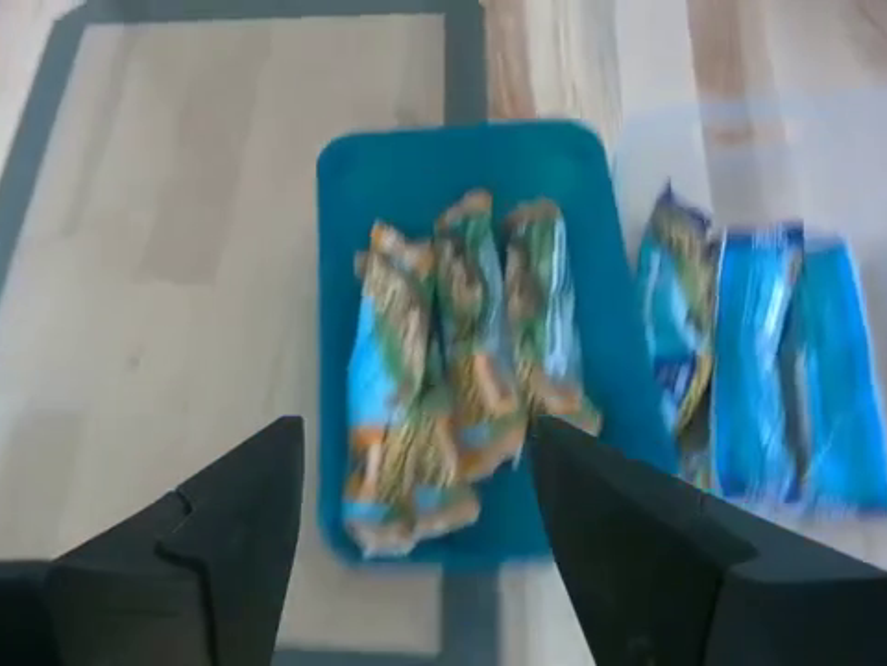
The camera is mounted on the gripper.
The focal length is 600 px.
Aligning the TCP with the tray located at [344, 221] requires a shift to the left.
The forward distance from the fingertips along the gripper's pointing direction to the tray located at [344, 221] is 185 mm.
